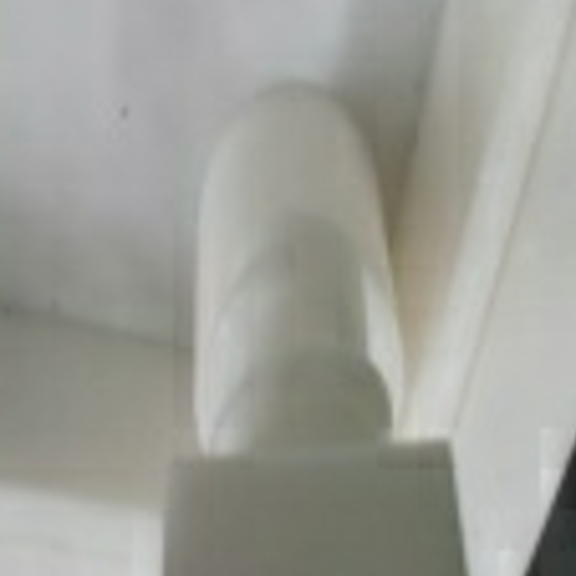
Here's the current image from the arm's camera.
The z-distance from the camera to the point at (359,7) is 13.2 cm.
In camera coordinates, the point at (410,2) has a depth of 13.2 cm.
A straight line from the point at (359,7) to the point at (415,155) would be 1.8 cm long.
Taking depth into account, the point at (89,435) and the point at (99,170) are 2.6 cm apart.
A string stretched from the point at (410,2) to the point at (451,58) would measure 0.9 cm.
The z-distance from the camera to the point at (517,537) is 13.9 cm.
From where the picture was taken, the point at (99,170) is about 13.7 cm away.
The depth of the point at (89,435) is 13.7 cm.
